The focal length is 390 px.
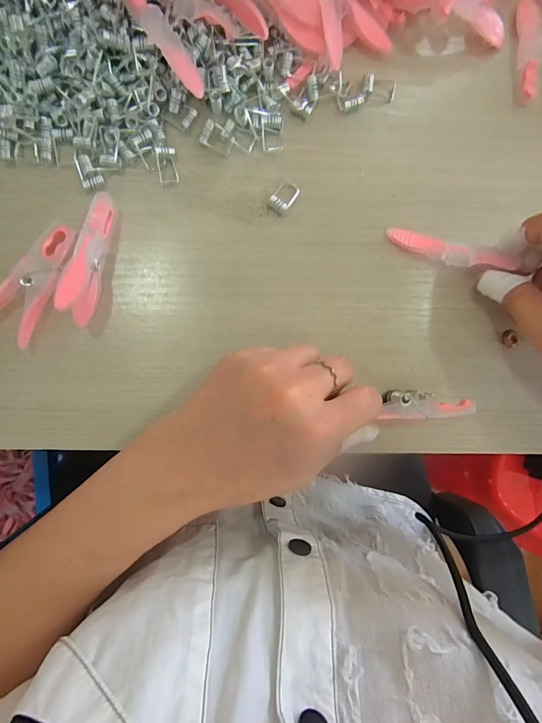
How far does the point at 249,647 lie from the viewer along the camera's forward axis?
0.188 m

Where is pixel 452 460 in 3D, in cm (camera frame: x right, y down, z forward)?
(28.3, 15.5, 62.6)

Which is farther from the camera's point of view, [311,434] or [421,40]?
[421,40]

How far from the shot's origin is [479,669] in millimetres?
187

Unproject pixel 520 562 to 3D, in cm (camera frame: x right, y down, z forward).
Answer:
(23.2, 18.7, 37.6)

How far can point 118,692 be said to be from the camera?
16.2 centimetres

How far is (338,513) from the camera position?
0.345 metres

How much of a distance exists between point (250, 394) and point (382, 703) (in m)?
0.155

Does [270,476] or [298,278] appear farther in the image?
[298,278]

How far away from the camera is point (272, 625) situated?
0.661 ft

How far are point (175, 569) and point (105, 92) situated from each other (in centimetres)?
29.4

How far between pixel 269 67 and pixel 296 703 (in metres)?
0.360

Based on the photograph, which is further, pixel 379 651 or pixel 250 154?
pixel 250 154

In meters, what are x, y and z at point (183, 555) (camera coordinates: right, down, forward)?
(-0.053, 0.116, 0.231)

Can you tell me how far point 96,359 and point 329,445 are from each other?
15.5 cm

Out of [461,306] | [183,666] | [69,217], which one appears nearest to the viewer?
[183,666]

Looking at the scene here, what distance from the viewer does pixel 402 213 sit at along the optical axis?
0.875 ft

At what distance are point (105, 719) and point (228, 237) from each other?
0.250m

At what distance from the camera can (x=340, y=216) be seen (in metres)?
0.262

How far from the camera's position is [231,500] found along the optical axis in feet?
0.657

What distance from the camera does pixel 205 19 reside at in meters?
0.233

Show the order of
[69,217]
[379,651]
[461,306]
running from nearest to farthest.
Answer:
[379,651], [69,217], [461,306]

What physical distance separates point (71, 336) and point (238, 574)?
175 millimetres
